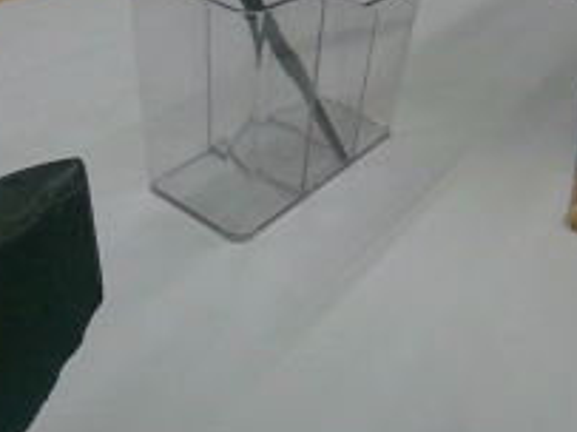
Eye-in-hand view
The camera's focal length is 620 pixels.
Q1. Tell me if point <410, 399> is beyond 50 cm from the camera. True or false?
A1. False.

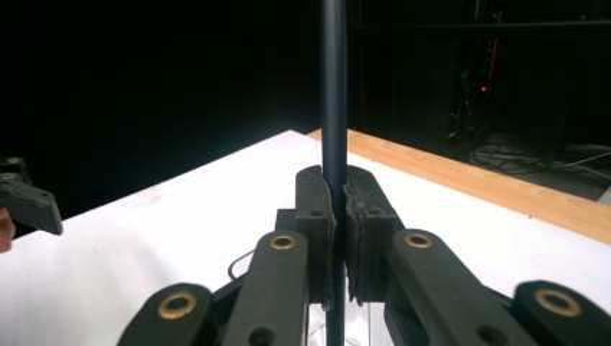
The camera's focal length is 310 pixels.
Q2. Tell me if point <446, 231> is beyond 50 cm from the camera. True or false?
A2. False.

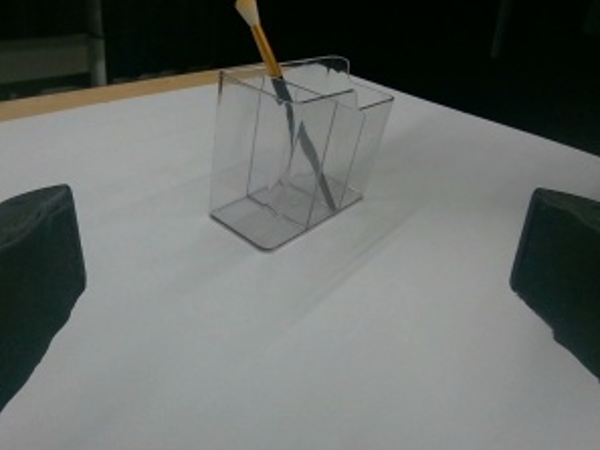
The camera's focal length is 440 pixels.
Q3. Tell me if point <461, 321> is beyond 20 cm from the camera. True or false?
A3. True.

